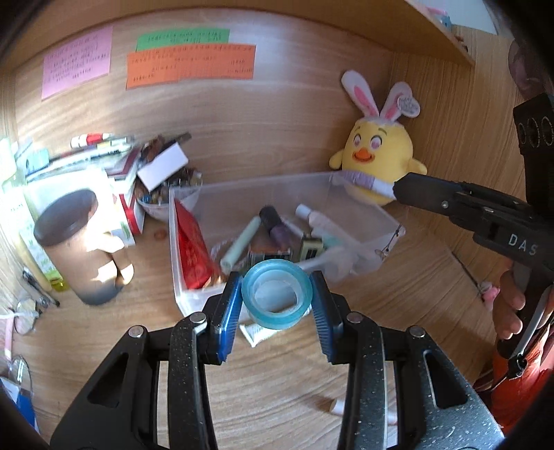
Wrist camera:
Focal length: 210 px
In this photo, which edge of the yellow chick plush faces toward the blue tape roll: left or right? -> Left.
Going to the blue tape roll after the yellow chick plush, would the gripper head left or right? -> Left.
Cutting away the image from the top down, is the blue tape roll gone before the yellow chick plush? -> No.
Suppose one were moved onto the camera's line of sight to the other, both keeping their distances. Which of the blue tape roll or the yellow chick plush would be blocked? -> The yellow chick plush.
